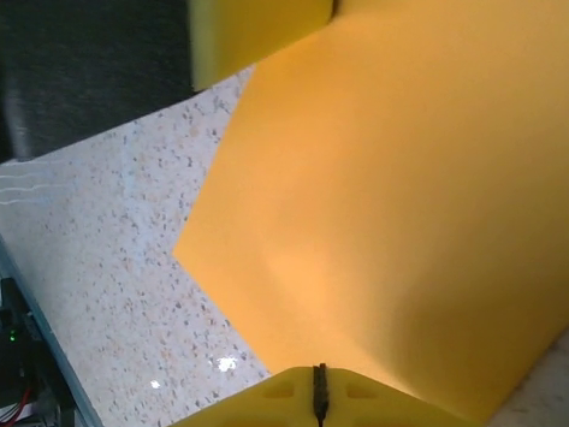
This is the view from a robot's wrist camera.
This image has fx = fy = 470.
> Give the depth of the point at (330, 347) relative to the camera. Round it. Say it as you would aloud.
twelve centimetres
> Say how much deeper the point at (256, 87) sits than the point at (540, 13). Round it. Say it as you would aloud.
six centimetres
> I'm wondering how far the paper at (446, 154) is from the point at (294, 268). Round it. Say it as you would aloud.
six centimetres
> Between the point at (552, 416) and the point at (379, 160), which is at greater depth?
the point at (379, 160)
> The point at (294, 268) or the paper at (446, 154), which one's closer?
the paper at (446, 154)
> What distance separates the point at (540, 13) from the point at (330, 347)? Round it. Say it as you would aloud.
nine centimetres
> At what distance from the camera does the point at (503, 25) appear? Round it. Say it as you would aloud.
eight centimetres
